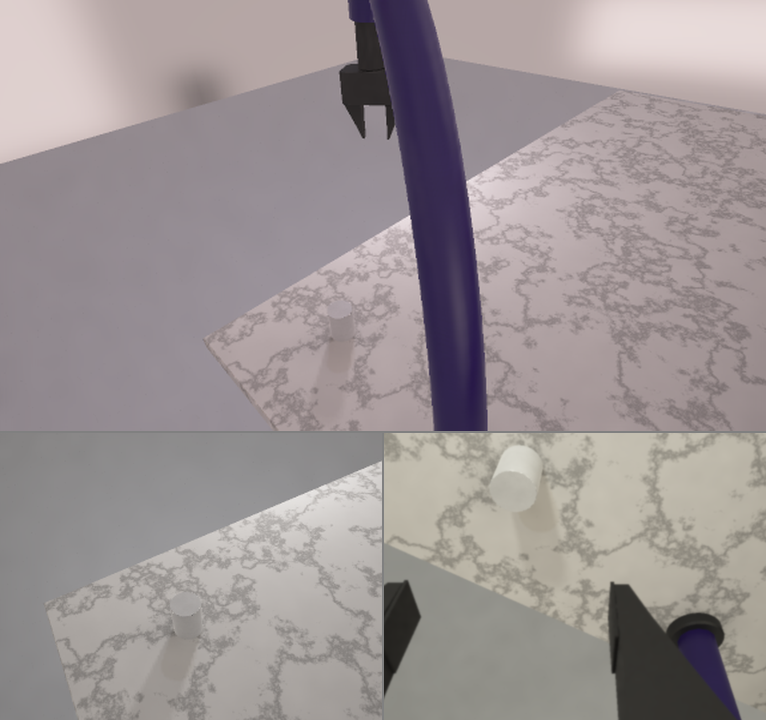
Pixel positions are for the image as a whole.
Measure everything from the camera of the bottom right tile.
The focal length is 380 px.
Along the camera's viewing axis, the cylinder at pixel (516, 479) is 382 millimetres out.
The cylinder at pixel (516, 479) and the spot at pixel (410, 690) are 2357 millimetres apart.
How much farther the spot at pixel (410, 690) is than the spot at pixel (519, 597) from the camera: 1823 millimetres.
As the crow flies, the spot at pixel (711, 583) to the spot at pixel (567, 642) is 1572 millimetres.
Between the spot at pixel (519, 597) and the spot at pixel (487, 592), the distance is 1303 millimetres.
